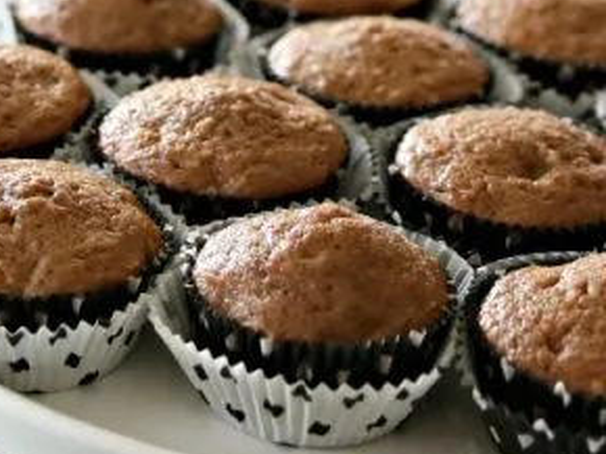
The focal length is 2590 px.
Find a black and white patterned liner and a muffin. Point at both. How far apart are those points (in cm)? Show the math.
Black and white patterned liner: at (289, 394), depth ≈ 61.8 cm
Muffin: at (310, 321), depth ≈ 62.3 cm
Offset across the image ≈ 1.8 cm
Depth offset = 62.3 − 61.8 = 0.5 cm
Straight-line distance = √(offset across the image² + depth offset²) = √(1.8² + 0.5²) = 1.9 cm
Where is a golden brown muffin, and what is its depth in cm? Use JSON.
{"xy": [28, 229], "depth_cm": 64.7}
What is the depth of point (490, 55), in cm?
77.3
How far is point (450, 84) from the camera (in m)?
0.740
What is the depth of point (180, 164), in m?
0.685
